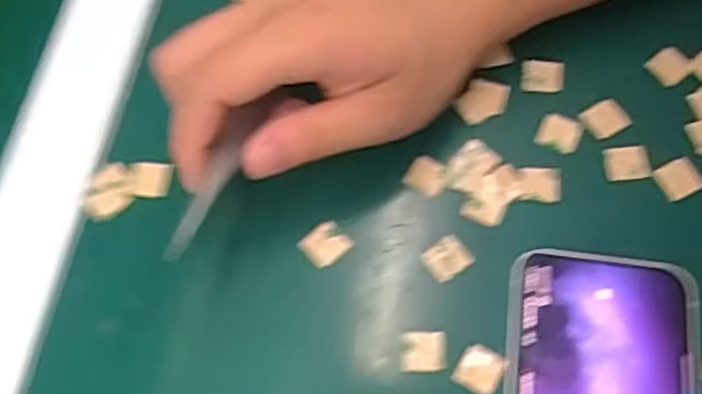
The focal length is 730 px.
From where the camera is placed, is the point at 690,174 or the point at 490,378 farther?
the point at 690,174

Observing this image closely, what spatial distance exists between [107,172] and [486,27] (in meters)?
0.18

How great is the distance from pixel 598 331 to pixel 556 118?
98 millimetres

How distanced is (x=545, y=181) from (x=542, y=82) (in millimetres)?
50

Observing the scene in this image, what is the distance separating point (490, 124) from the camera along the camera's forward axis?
335 mm

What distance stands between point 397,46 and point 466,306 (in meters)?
0.11

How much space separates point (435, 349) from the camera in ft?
0.97

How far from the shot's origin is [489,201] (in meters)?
0.32

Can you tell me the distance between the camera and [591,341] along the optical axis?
289 millimetres

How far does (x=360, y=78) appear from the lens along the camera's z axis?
276 millimetres

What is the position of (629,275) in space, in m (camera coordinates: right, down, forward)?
(0.113, 0.032, 0.299)

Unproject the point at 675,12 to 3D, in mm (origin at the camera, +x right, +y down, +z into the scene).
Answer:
(158, -90, 358)

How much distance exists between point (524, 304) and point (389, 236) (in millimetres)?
63

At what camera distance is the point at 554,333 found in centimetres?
29.0

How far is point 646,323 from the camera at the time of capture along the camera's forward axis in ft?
0.95

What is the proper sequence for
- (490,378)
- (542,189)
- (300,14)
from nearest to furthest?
(300,14)
(490,378)
(542,189)

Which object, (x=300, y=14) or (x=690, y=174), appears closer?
(x=300, y=14)

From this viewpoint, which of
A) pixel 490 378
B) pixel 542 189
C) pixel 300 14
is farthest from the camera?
pixel 542 189

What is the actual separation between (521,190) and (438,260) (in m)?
0.05

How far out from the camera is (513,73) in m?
0.34

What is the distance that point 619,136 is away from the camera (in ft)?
1.08

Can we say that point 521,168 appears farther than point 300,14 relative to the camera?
Yes

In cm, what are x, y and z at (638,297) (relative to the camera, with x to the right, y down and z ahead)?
(11.5, 4.0, 29.5)
